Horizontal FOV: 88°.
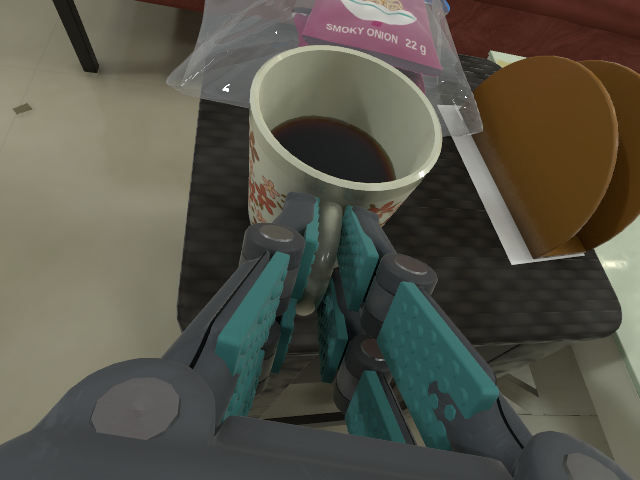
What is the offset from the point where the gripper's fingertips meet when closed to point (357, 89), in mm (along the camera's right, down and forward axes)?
(21, -96, 55)

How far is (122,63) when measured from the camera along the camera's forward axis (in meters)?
0.876

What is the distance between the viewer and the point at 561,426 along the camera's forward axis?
1.371ft

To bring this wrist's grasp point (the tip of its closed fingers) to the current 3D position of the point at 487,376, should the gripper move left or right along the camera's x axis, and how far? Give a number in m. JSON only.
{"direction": "right", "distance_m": 0.030}

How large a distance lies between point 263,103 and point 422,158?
80mm

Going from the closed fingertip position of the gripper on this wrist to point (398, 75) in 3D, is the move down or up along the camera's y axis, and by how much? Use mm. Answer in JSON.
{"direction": "up", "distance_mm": 96}

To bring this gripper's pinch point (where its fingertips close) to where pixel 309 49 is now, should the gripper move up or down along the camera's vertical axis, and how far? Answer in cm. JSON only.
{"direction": "up", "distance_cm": 10.5}

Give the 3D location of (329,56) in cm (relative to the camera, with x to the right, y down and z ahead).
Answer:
(0.5, -9.2, 16.8)

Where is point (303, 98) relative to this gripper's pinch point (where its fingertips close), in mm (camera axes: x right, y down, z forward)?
(-8, -92, 56)

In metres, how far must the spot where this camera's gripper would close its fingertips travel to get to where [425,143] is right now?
0.085

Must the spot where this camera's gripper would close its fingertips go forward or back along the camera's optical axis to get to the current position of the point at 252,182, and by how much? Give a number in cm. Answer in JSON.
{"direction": "forward", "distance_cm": 4.0}

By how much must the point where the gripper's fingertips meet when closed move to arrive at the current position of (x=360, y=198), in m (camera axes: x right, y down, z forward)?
(0.017, -0.030, 0.005)

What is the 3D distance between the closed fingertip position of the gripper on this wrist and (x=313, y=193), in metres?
0.032

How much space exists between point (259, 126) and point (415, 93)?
8.4cm

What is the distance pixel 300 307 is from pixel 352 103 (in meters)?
0.121

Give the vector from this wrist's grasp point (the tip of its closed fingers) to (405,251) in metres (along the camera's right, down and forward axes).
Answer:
(0.062, -0.005, 0.110)

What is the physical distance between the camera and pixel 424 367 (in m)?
0.069

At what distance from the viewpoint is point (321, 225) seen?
128 mm

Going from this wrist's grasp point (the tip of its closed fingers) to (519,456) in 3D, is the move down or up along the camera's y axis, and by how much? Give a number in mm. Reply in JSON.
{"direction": "down", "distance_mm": 17}

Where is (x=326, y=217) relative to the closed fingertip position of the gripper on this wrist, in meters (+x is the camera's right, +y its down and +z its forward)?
(0.003, -0.022, 0.001)
